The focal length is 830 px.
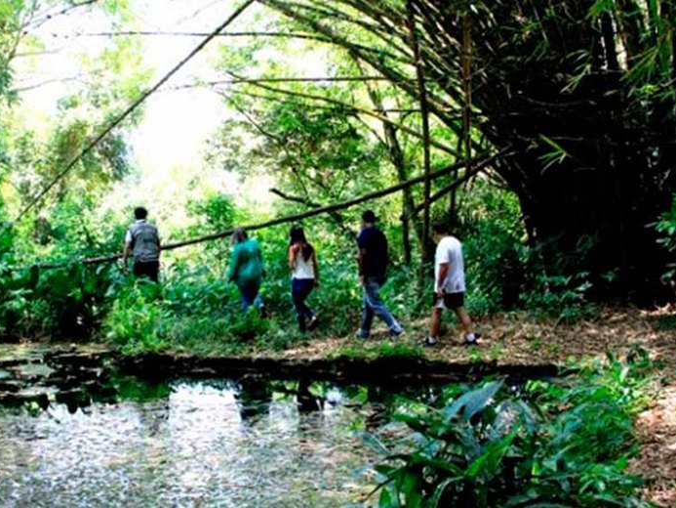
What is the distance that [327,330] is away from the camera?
9250 mm

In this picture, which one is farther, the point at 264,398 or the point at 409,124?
the point at 409,124

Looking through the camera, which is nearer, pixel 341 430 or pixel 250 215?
pixel 341 430

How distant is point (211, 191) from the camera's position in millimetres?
17540

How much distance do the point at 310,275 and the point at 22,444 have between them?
172 inches

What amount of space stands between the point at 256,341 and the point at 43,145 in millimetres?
16394

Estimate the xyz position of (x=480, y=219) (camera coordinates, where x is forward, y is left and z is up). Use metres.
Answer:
(11.59, -1.98, 0.48)

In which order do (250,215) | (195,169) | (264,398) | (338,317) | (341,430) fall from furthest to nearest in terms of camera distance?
(195,169) > (250,215) > (338,317) > (264,398) > (341,430)

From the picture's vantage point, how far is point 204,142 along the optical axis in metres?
16.9

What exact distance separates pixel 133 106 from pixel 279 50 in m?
6.99

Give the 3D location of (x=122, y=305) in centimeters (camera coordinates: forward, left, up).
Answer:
(989, 258, -61)

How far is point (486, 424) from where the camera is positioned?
3.59 m

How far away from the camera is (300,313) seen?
9.28m

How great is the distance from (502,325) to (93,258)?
18.8 feet

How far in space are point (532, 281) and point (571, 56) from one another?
9.28 ft

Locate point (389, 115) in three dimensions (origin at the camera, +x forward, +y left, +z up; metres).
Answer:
(13.05, -0.81, 2.16)

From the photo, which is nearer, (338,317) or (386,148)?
(338,317)

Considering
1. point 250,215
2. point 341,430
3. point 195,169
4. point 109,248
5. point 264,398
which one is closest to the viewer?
point 341,430

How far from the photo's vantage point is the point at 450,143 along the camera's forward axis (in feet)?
41.6

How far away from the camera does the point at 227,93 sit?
13309mm

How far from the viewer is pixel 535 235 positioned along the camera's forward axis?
9.87 metres

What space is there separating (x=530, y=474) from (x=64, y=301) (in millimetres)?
7989

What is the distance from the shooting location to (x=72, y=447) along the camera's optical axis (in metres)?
5.18
